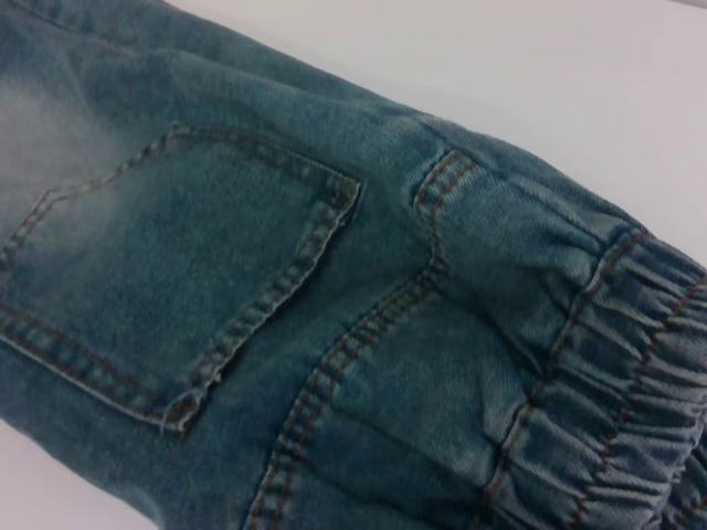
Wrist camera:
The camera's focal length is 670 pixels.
distance camera to pixel (605, 108): 284 millimeters
depth to pixel (426, 46): 312 millimeters
range to pixel (473, 80): 300 millimeters
depth of pixel (498, 51): 306 millimeters
pixel (456, 49) depth: 309 millimeters
pixel (438, 23) camera distance: 317 millimeters
pixel (386, 57) range from camera: 312 millimeters
Euclidean pixel (456, 49)–pixel (498, 51): 19 millimeters
